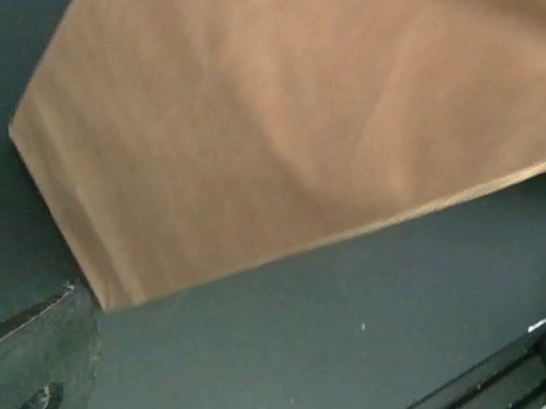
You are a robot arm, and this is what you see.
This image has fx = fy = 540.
Input: How much distance separates the camera from the brown paper bag at pixel x=342, y=25? [cm] A rough figure will do. Number only.
Output: 13
Input: Gripper vs the brown paper bag at pixel x=342, y=25 in the camera picture: move up or move down to point straight at it?
Output: up
